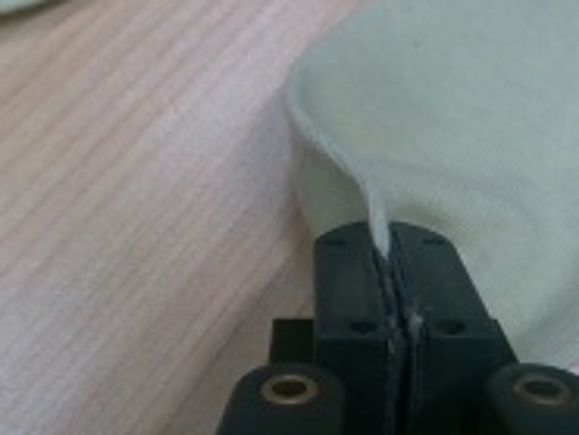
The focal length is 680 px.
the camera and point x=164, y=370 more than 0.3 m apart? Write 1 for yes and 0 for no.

0

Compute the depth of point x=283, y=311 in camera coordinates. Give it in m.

0.116 m

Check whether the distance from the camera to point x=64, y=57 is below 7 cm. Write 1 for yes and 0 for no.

0

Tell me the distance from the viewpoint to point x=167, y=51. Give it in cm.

13.8 cm

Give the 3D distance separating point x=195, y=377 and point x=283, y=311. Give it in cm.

1.8 cm

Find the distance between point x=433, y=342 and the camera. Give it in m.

0.073 m

